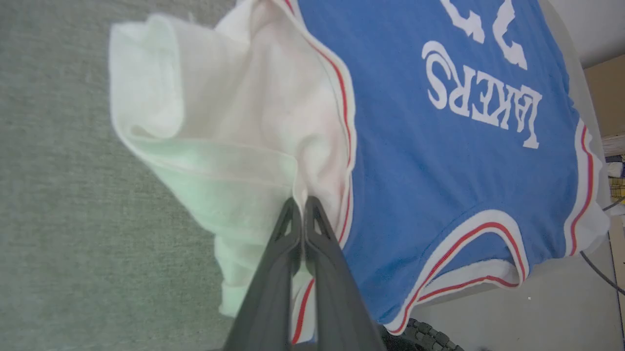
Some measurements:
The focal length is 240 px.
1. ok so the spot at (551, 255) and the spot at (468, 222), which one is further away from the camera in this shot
spot at (551, 255)
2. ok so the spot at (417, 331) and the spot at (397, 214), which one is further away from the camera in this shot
spot at (417, 331)
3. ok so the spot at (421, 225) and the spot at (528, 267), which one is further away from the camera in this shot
spot at (528, 267)
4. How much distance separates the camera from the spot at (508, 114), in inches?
7.7
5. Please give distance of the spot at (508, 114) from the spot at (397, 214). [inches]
5.8
